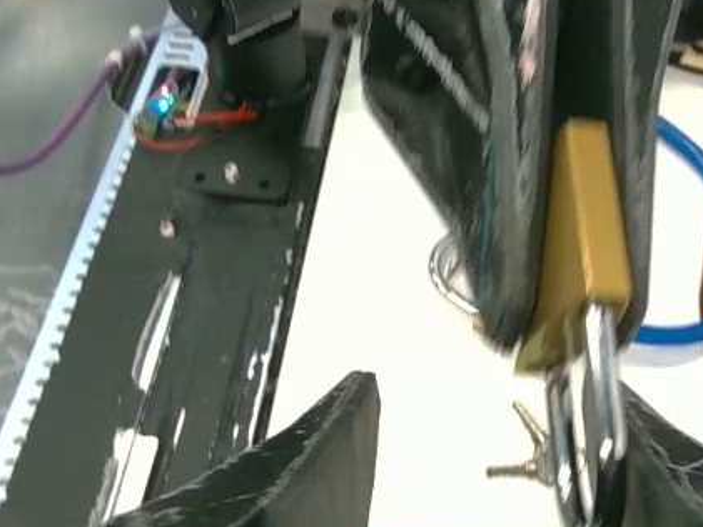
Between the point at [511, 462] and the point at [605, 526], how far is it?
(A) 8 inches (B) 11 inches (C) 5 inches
B
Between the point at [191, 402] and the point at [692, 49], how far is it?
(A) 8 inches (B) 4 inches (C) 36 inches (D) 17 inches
D
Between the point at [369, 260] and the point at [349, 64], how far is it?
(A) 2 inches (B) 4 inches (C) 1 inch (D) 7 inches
D
